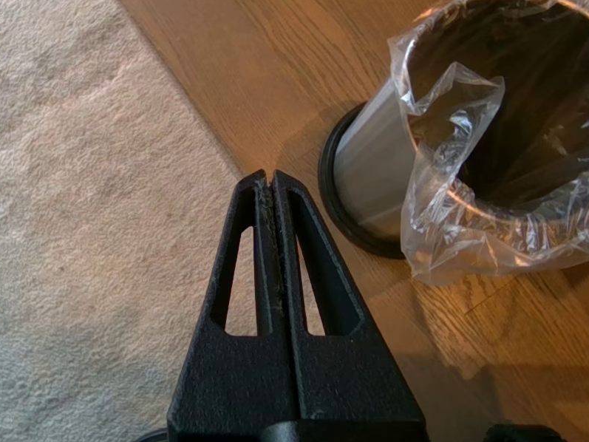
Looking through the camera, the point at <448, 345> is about 693 mm away.
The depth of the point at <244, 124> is 696 mm.
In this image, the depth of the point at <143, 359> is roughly 634 mm.
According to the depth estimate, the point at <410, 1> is 751 mm from the camera.
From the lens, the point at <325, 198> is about 682 mm away.
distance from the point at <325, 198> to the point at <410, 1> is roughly 338 mm
